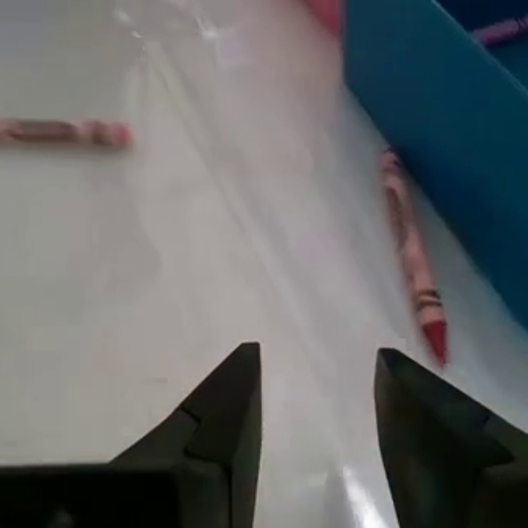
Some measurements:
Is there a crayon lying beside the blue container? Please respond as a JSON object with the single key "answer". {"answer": "yes"}
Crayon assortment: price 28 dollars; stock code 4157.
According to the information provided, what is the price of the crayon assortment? The price of the crayon assortment is 28 dollars.
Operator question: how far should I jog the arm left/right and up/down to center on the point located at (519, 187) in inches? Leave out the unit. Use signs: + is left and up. [-2.4, 1.2]
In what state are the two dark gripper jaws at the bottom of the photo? Open, with a gap
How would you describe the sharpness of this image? Soft and somewhat blurry
